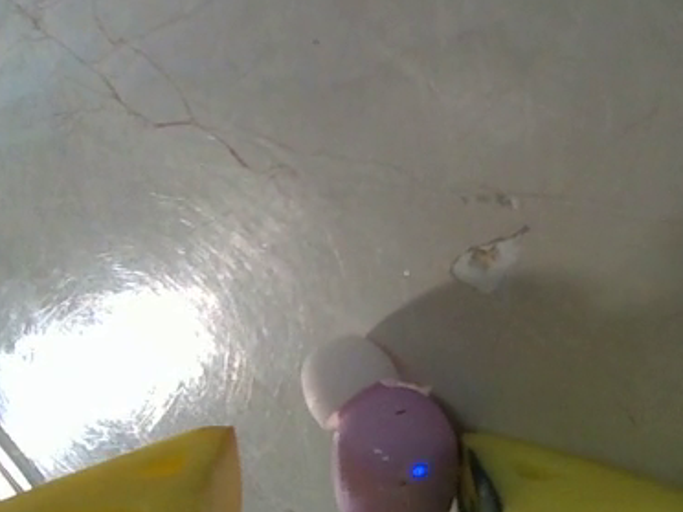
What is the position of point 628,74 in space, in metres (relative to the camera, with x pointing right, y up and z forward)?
(0.025, 0.016, 0.061)

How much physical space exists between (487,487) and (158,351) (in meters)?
0.079

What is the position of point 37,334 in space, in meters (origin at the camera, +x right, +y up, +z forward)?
(-0.074, -0.019, 0.177)

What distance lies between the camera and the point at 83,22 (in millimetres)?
111

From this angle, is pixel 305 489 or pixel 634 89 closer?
pixel 634 89

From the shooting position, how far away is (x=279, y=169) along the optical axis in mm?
95

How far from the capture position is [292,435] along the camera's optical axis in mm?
120

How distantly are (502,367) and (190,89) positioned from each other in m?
0.056

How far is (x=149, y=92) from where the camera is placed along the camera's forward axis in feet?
0.349

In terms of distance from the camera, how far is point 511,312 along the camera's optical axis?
0.263ft

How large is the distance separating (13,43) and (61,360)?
0.258 feet

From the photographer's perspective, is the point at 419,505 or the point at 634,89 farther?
the point at 419,505

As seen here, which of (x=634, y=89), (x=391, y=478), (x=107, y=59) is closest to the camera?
(x=634, y=89)

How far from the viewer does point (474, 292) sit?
0.270 ft

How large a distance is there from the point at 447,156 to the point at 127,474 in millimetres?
48

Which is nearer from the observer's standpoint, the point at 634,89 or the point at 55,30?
the point at 634,89

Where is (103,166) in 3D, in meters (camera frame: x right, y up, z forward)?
(-0.041, 0.016, 0.124)

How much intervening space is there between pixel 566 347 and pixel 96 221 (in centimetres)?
9.1

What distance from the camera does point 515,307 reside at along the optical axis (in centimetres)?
7.9

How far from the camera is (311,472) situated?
12.1cm

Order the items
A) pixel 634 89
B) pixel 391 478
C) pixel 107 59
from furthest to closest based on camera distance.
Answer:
pixel 107 59
pixel 391 478
pixel 634 89

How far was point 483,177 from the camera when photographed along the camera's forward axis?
75mm
